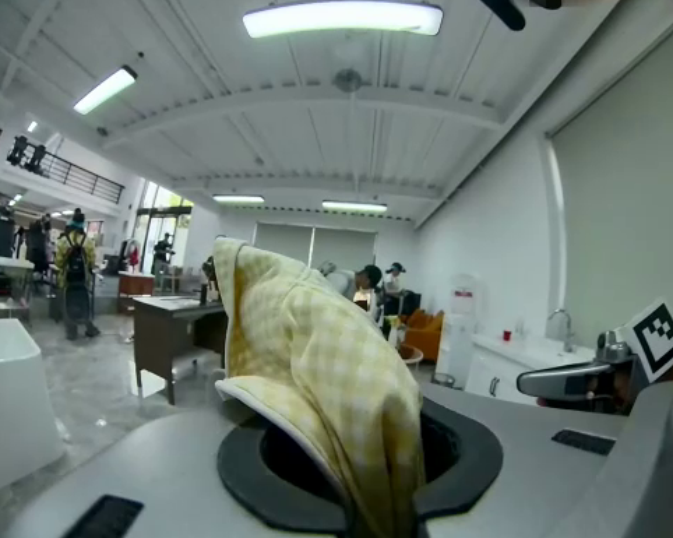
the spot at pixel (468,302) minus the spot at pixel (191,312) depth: 0.65 metres
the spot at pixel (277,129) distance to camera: 2.39 metres
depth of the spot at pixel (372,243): 5.01 metres
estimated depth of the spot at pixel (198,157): 3.03 metres
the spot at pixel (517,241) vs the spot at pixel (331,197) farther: the spot at pixel (331,197)
